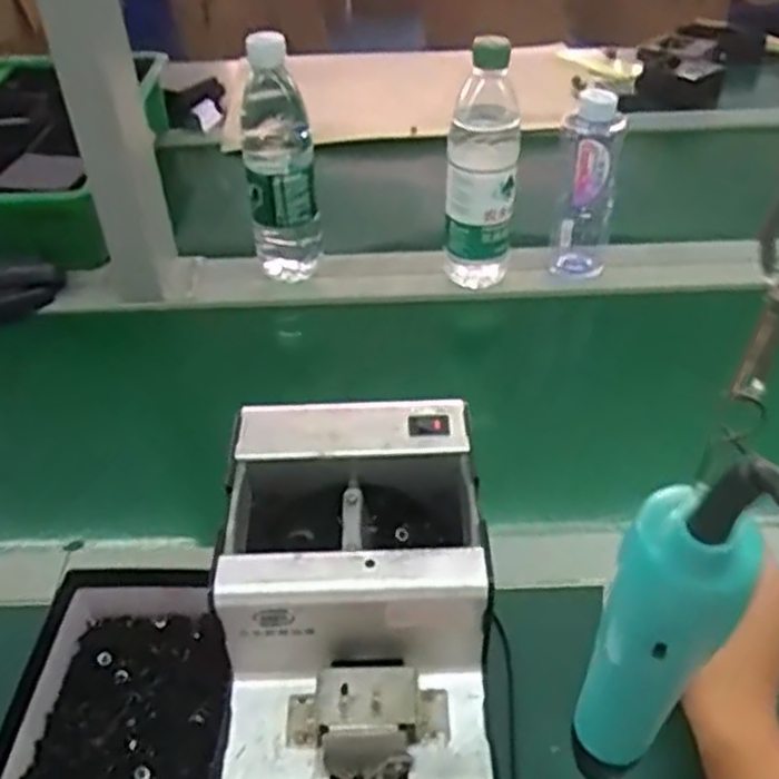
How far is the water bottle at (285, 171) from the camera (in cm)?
75.1
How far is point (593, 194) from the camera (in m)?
0.726
